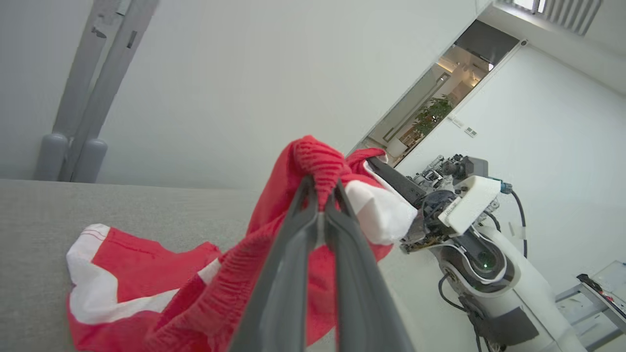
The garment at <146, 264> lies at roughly 27 cm from the camera.
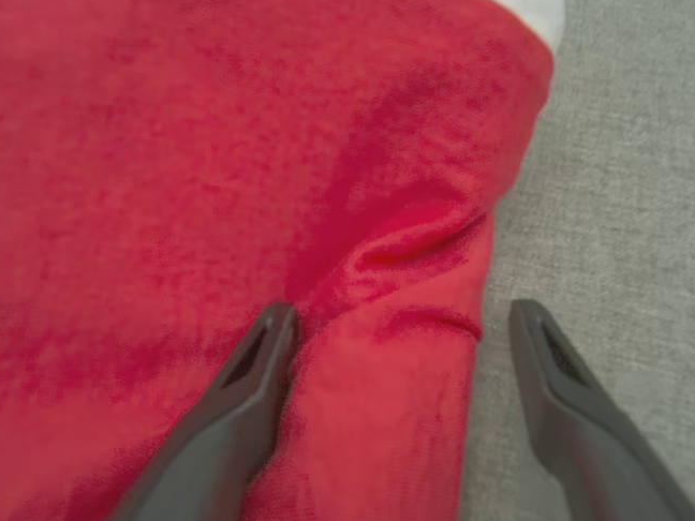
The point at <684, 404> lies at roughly 9 cm from the camera.
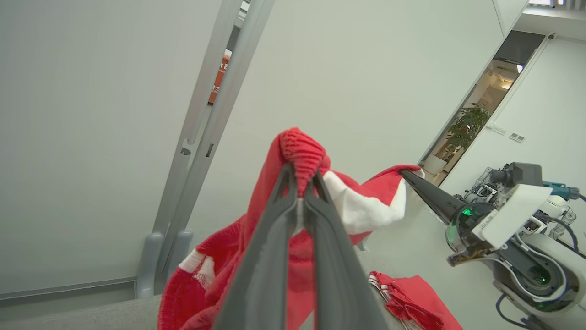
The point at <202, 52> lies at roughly 40 cm from the camera.
